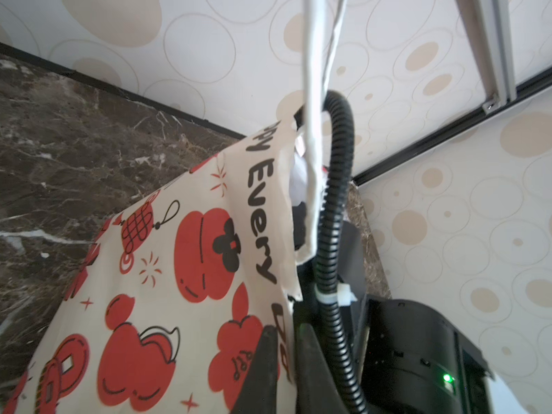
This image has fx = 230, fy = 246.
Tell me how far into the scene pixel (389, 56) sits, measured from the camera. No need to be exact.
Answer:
~42 cm.
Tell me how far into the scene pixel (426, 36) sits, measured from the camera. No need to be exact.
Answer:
~40 cm.
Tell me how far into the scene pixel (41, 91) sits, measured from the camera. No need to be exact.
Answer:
~29 cm.
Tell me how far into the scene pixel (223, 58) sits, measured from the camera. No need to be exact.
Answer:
~37 cm.
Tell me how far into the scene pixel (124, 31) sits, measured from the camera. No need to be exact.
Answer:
~32 cm.
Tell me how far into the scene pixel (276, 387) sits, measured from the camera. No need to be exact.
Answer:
~7 cm.
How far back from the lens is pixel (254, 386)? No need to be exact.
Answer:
~6 cm.
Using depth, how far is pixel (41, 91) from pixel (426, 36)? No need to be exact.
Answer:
~58 cm.
